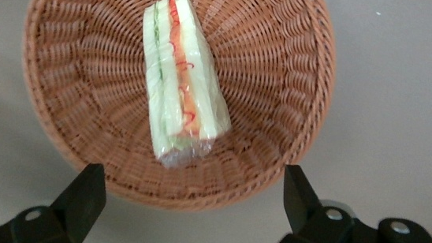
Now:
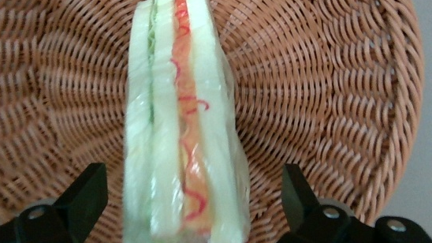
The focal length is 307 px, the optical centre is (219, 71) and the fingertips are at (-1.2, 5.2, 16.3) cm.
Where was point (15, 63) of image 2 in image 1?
[68, 59]
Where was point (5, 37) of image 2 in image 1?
[61, 41]
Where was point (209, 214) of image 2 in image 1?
[197, 121]
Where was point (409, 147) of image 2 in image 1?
[331, 83]
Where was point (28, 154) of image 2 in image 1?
[83, 119]
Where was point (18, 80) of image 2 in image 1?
[71, 70]
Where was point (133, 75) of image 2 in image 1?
[147, 54]
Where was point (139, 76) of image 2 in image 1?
[151, 54]
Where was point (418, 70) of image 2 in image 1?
[329, 33]
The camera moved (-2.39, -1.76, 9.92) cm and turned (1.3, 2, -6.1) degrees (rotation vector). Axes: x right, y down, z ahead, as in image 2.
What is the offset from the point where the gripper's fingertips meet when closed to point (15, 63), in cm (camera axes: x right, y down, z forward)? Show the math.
Same point in image 1: (68, 59)
Lens distortion: small
Without the rotation = (68, 59) rotated by (-1.3, -2, 6.1) degrees = (56, 49)
Disparity in x = 56 − 15 = 41 px
Pixels from centre = 56 − 219 = -163 px
Depth = (focal length × move right − pixels from centre × move ahead) / disparity = (307 × (-2.39) − (-163) × 9.92) / 41 = (-733.73 − (-1616.96)) / 41 = 883.23 / 41 = 21.5 cm
Right of the camera ≈ -14.4 cm
Down from the camera ≈ -0.5 cm
From the fingertips = (right, down, depth) − fingertips = (-14.4, -0.5, 21.5) − (-1.2, 5.2, 16.3) = (-13.2, -5.7, 5.2) cm
Between the fingers? no
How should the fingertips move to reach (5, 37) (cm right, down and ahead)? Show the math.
Same point in image 1: (61, 41)
Lens distortion: small
Without the rotation = (61, 41) rotated by (-1.3, -2, 6.1) degrees = (51, 30)
Disparity in x = 51 − 5 = 46 px
Pixels from centre = 51 − 219 = -168 px
Depth = (focal length × move right − pixels from centre × move ahead) / disparity = (307 × (-2.39) − (-168) × 9.92) / 46 = (-733.73 − (-1666.56)) / 46 = 932.83 / 46 = 20.3 cm
Right of the camera ≈ -14.3 cm
Down from the camera ≈ -2.3 cm
From the fingertips = (right, down, depth) − fingertips = (-14.3, -2.3, 20.3) − (-1.2, 5.2, 16.3) = (-13.1, -7.5, 4.0) cm
Between the fingers? no
